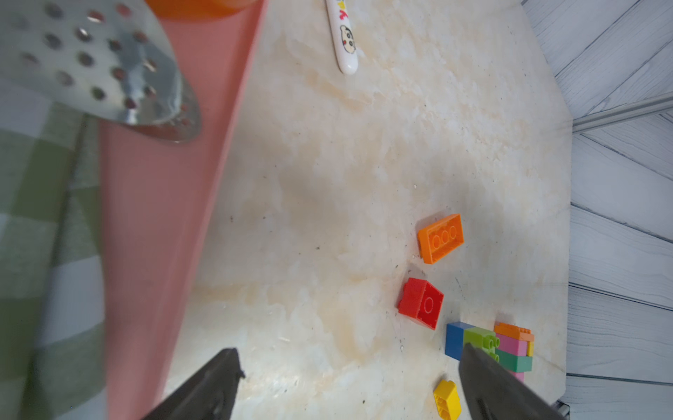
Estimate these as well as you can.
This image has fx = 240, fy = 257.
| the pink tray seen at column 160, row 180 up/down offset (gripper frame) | up by 6 cm |
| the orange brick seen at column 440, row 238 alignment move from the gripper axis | right by 10 cm, down by 3 cm |
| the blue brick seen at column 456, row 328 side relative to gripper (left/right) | right |
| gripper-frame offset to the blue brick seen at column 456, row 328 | right by 12 cm, down by 12 cm, forward by 11 cm |
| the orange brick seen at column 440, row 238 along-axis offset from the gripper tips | 14 cm |
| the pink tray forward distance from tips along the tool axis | 4 cm |
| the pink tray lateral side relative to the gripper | left |
